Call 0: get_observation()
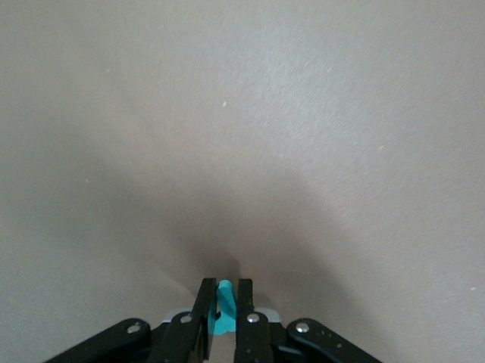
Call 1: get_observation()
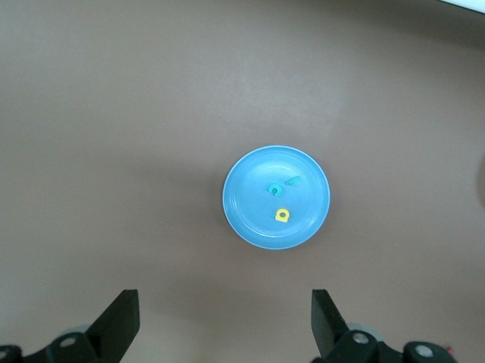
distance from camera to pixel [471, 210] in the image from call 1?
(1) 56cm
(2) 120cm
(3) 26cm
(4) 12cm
(1)
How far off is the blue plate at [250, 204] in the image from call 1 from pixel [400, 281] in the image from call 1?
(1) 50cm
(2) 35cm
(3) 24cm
(2)
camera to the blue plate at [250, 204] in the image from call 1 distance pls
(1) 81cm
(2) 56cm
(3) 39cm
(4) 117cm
(2)
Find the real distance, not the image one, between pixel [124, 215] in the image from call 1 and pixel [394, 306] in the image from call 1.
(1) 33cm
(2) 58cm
(2)
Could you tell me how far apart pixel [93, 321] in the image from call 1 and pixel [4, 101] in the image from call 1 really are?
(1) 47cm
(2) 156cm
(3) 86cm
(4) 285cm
(1)
